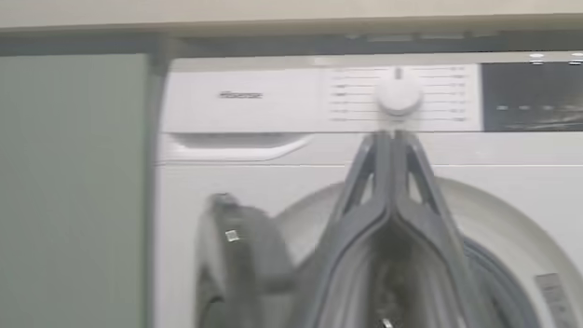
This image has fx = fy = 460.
Point (x=342, y=37) sits 56.9 cm from the camera.
The depth at point (x=196, y=163) is 61.4 cm.
The direct distance between point (x=3, y=211) and point (x=342, y=37) works out to 50.9 cm.
